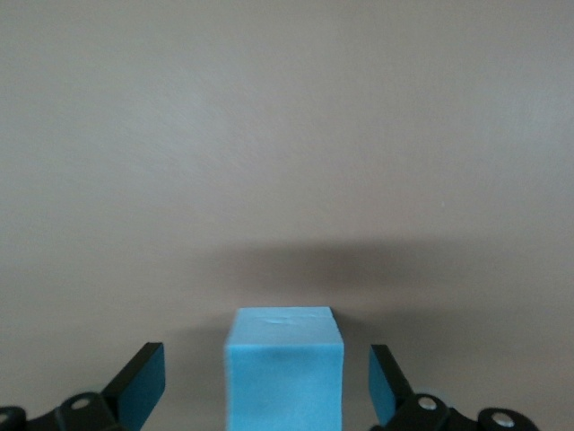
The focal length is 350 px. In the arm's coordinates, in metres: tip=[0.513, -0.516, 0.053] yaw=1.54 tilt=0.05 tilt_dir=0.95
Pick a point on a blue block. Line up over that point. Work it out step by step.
Blue block: at (283, 368)
Where the gripper would land: (268, 342)
Gap right in the picture ≈ 0.007 m
Gap up in the picture ≈ -0.012 m
Picture right, in the arm's axes = (cos(yaw), sin(yaw)) = (cos(1.54), sin(1.54)) = (0.031, 1.000)
Picture up, in the arm's axes = (-sin(yaw), cos(yaw)) = (-1.000, 0.031)
Move = gap right × picture right + gap up × picture up = 0.007 × (0.031, 1.000) + (-0.012) × (-1.000, 0.031) = (0.012, 0.007) m
New position = tip + move = (0.513, -0.516) + (0.012, 0.007) = (0.525, -0.509) m
Distance to move = √(0.012² + 0.007²) = 0.014 m
Lined up before moving (within 0.02 m)? 0.014 < 0.02, so yes
